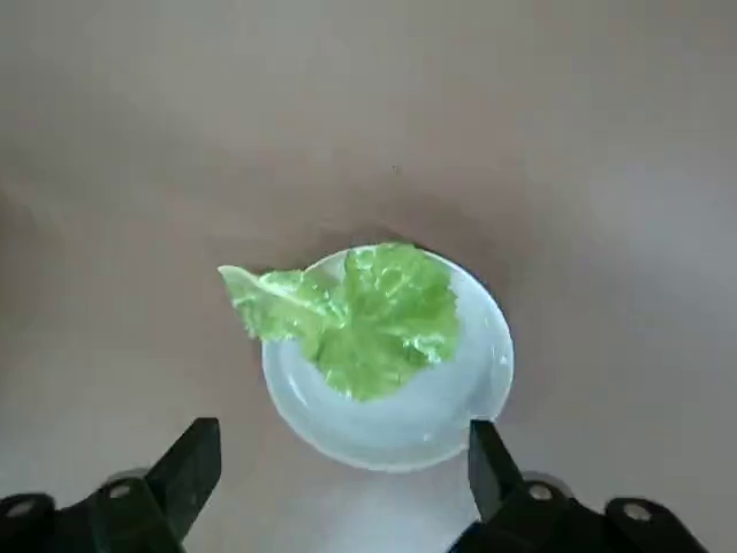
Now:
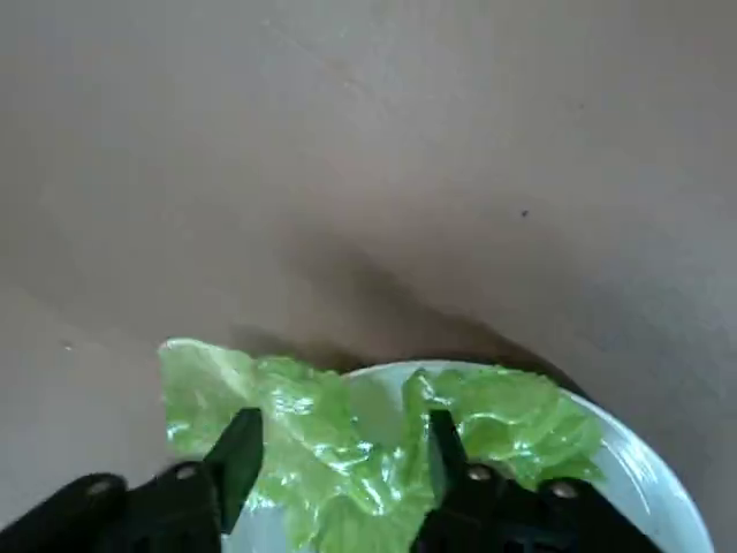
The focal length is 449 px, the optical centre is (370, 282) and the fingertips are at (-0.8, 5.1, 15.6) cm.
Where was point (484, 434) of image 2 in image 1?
[384, 277]
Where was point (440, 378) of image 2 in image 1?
[362, 256]
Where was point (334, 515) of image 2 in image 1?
[326, 342]
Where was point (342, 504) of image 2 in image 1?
[328, 335]
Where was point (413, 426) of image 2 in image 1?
[354, 286]
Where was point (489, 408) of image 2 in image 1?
[388, 265]
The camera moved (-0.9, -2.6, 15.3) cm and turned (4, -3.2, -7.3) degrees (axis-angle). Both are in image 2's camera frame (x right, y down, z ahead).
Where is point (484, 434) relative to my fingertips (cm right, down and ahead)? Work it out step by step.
In image 1: (384, 277)
Lens distortion: small
Corrected for the turn = (384, 277) rotated by (-4, 3.2, 7.3) degrees = (408, 312)
Parallax in y = 312 − 434 = -122 px
Pixels from centre = 312 − 282 = 30 px
Depth = (focal length × move down − pixels from centre × move ahead) / parallax = (449 × (-2.6) − 30 × 15.3) / (-122) = (-1167.4 − 459) / (-122) = -1626.4 / (-122) = 13.3 cm
Right of the camera = (x − centre x) × depth / focal length = (484 − 370) × 13.3 / 449 = 3.4 cm
Down from the camera = (y − centre y) × depth / focal length = (434 − 282) × 13.3 / 449 = 4.5 cm
From the fingertips = (right, down, depth) − fingertips = (3.4, 4.5, 13.3) − (-0.8, 5.1, 15.6) = (4.2, -0.6, -2.3) cm
Between the fingers? maybe
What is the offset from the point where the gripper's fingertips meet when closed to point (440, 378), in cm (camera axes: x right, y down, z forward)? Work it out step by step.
In image 1: (362, 256)
Lens distortion: small
Corrected for the turn = (362, 256) rotated by (-4, 3.2, 7.3) degrees = (388, 288)
Parallax in y = 288 − 378 = -90 px
Pixels from centre = 288 − 282 = 6 px
Depth = (focal length × move down − pixels from centre × move ahead) / parallax = (449 × (-2.6) − 6 × 15.3) / (-90) = (-1167.4 − 91.8) / (-90) = -1259.2 / (-90) = 14.0 cm
Right of the camera = (x − centre x) × depth / focal length = (440 − 370) × 14.0 / 449 = 2.2 cm
Down from the camera = (y − centre y) × depth / focal length = (378 − 282) × 14.0 / 449 = 3.0 cm
From the fingertips = (right, down, depth) − fingertips = (2.2, 3.0, 14.0) − (-0.8, 5.1, 15.6) = (3.0, -2.1, -1.6) cm
Between the fingers? no
